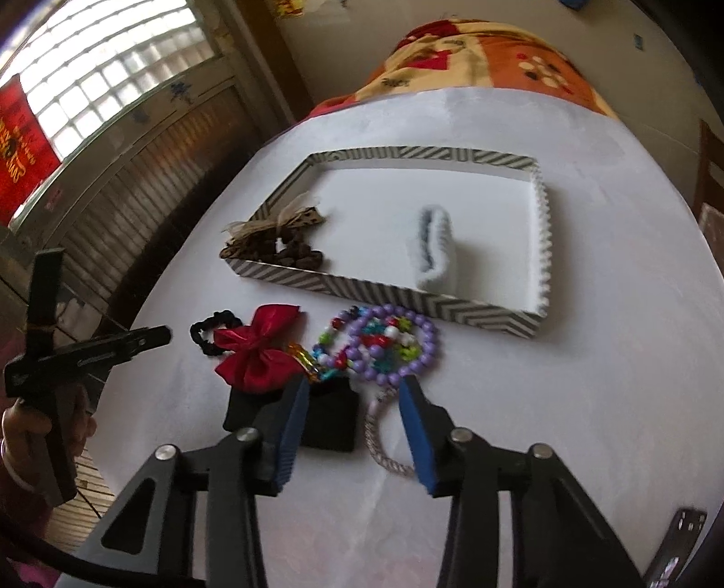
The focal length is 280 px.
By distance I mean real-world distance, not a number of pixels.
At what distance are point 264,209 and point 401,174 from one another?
189mm

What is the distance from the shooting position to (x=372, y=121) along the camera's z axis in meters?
0.415

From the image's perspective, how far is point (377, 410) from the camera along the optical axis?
0.186 meters

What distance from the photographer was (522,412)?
0.158 meters

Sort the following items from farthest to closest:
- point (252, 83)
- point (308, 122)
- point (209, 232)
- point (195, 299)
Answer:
point (252, 83) > point (308, 122) > point (209, 232) > point (195, 299)

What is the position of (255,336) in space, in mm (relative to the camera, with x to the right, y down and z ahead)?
(-91, 36, 226)

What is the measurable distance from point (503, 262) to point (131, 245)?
2.023 ft

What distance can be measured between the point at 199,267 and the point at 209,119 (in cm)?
43.3

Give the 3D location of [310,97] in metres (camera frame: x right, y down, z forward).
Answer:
(-0.161, -0.650, 0.741)

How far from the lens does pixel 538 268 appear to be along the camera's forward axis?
7.98 inches

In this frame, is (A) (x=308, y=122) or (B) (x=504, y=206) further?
(A) (x=308, y=122)

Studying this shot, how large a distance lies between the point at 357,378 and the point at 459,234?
0.170 metres

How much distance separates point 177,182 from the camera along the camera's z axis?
0.484 metres

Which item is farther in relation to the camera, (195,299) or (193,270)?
(193,270)

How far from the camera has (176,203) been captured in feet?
1.615

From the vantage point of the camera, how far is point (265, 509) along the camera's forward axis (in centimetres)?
15.8

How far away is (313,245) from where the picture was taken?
0.312m

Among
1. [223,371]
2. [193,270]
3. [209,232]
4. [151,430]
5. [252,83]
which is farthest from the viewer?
[252,83]

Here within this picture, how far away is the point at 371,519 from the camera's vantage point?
0.142 metres

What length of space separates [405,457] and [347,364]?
3.10 inches

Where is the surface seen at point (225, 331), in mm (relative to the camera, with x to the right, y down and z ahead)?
(-124, 33, 231)

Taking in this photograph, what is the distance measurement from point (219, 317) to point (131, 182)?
15.95 inches

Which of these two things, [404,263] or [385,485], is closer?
[385,485]
